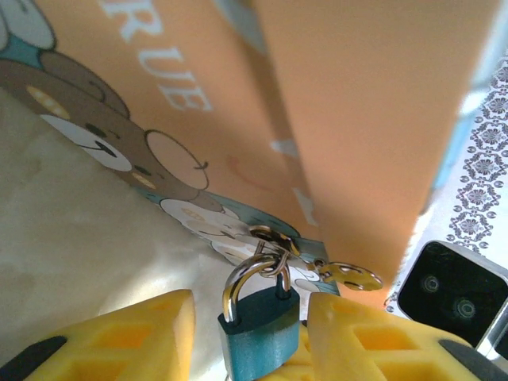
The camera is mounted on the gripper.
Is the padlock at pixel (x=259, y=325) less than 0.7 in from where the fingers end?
Yep.
